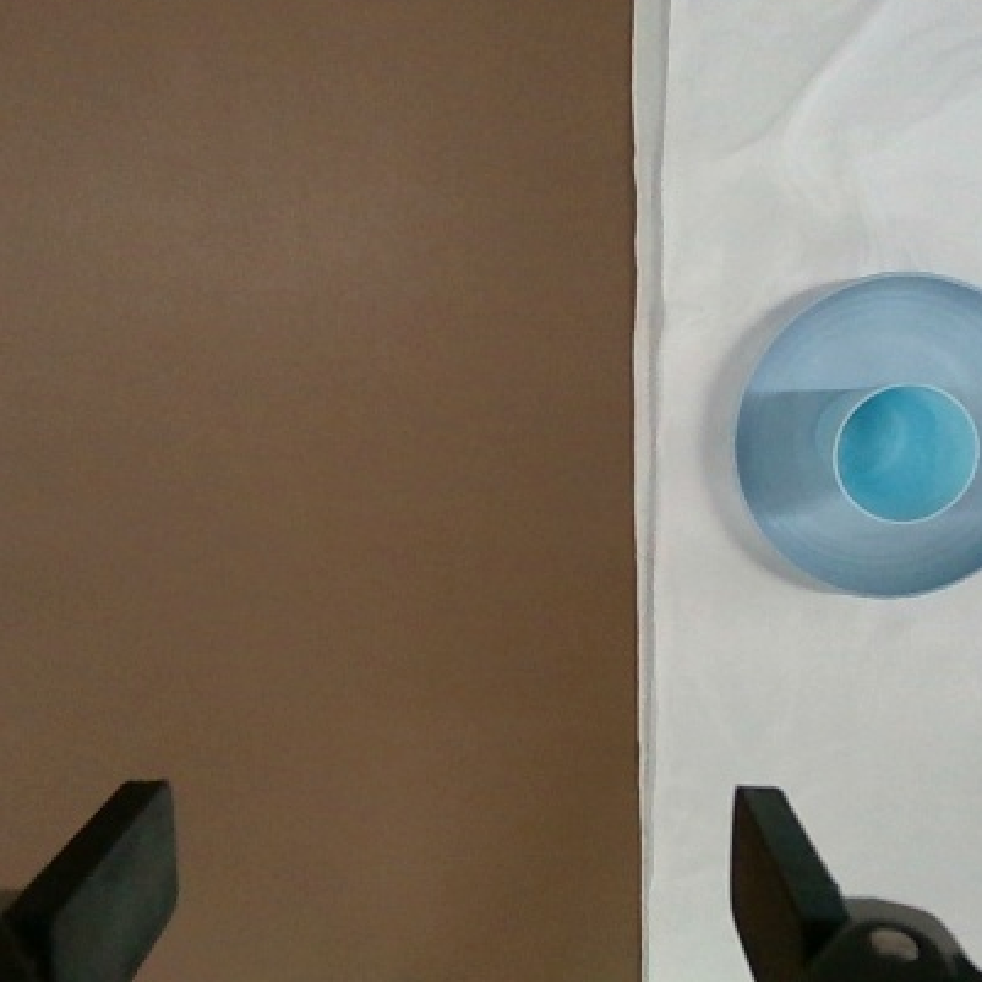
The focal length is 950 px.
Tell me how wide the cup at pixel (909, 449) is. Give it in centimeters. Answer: Approximately 8 centimeters
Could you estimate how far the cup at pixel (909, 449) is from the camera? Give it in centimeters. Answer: Approximately 59 centimeters
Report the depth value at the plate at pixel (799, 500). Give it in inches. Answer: Approximately 23 inches
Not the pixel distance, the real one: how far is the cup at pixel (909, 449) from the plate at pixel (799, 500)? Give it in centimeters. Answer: Approximately 7 centimeters
